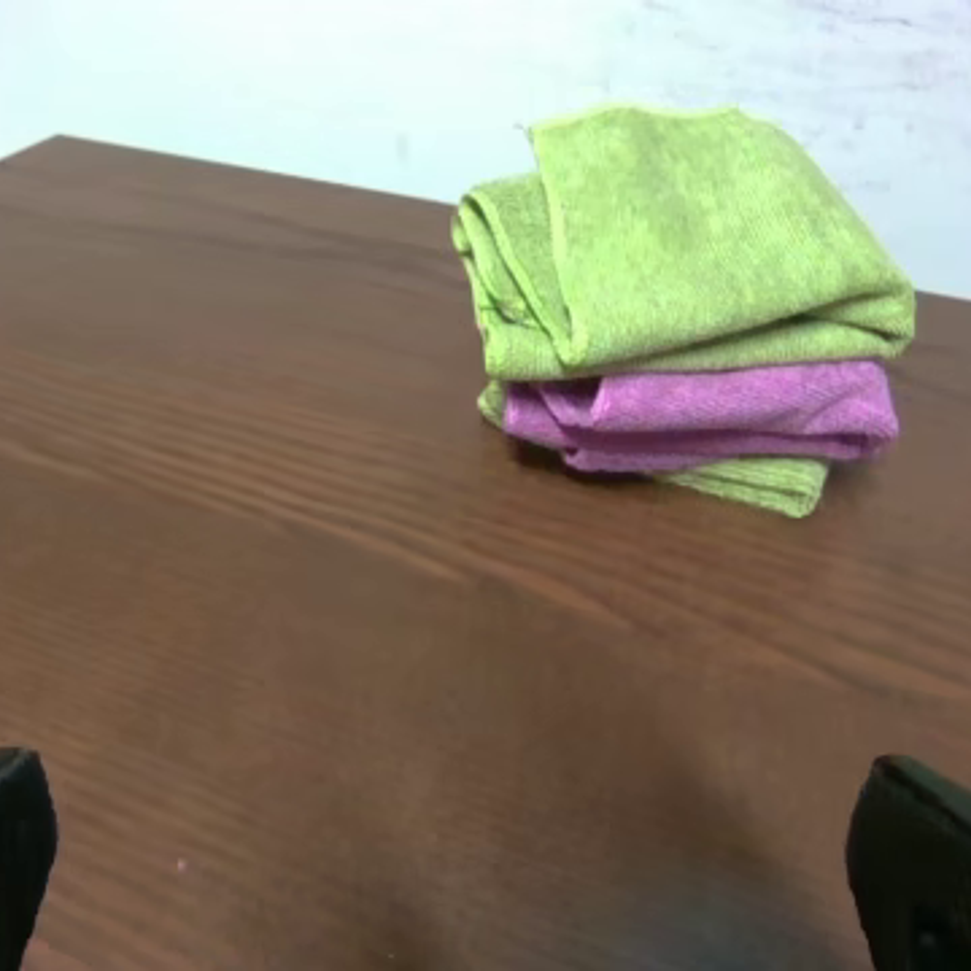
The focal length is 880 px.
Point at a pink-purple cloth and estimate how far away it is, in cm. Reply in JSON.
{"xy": [632, 422], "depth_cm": 32.3}
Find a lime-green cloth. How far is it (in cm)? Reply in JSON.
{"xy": [775, 484], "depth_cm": 36.1}
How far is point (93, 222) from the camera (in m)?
0.577
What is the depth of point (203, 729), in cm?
27.7
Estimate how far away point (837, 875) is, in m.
0.249
